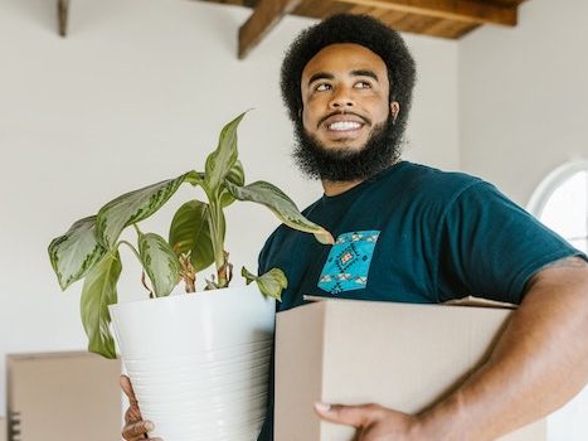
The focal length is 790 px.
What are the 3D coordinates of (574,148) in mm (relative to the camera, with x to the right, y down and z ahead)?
(1372, -354, 3781)

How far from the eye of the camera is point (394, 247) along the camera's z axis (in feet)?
3.55

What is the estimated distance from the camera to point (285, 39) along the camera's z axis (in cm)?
446

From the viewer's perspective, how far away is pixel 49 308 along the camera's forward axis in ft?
12.7

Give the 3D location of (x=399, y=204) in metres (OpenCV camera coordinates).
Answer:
(0.15, -0.02, 1.12)

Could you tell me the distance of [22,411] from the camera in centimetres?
317

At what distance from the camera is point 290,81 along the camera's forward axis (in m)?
1.67

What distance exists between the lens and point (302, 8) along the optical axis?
432 centimetres

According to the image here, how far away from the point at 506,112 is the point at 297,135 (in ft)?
9.83

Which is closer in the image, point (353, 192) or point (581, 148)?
point (353, 192)

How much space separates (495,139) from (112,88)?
2099 millimetres

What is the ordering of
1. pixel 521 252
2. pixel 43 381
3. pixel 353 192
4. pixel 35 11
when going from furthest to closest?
pixel 35 11, pixel 43 381, pixel 353 192, pixel 521 252

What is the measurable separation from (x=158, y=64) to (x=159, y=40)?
5.3 inches

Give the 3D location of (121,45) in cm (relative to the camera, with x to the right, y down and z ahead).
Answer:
(-89, -90, 413)

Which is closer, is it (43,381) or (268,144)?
(43,381)

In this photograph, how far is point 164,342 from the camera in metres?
0.94

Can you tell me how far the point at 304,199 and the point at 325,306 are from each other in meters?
3.61

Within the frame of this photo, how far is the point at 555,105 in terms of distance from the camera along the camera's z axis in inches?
155

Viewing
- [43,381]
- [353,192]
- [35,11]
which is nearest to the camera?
[353,192]

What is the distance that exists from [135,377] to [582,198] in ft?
11.1

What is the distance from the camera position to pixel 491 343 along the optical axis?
0.83 metres

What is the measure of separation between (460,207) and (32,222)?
127 inches
